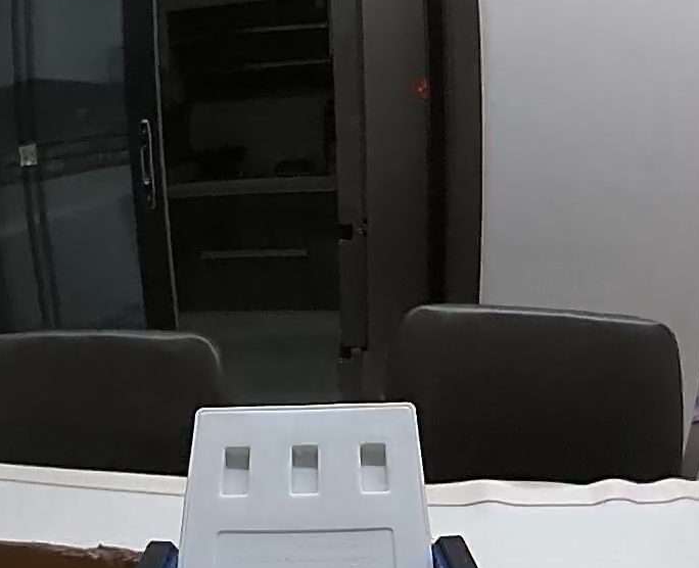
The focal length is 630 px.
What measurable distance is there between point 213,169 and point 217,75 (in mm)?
524

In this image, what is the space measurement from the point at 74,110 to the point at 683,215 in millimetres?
1451

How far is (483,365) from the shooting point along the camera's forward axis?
2.436 feet

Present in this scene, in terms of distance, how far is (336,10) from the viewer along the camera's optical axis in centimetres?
147.1

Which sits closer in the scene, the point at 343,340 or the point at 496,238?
the point at 496,238

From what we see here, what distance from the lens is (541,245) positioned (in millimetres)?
1334

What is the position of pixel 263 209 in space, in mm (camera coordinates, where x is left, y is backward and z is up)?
(446, -3283, 394)

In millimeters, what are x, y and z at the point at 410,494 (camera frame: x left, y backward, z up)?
(-12, -114, -39)

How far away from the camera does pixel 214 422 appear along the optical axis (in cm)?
12.4

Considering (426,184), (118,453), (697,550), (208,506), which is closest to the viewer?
(208,506)

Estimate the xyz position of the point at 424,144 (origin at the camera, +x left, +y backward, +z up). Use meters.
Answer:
(-0.183, -1.506, 0.342)

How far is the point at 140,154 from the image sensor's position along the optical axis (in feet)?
4.655

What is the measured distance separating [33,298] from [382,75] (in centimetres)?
107.1

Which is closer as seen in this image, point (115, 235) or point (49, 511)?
point (49, 511)

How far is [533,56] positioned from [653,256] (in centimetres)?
51.5

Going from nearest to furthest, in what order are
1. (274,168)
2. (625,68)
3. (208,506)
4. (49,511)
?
(208,506)
(49,511)
(625,68)
(274,168)

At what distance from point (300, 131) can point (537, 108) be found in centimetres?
219.4

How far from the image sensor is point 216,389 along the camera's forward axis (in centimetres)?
64.5

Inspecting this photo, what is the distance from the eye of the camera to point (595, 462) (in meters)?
0.699

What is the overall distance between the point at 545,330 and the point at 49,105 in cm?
129.0

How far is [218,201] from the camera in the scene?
3.277 metres

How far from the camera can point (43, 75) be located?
4.569ft

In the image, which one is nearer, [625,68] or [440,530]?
[440,530]
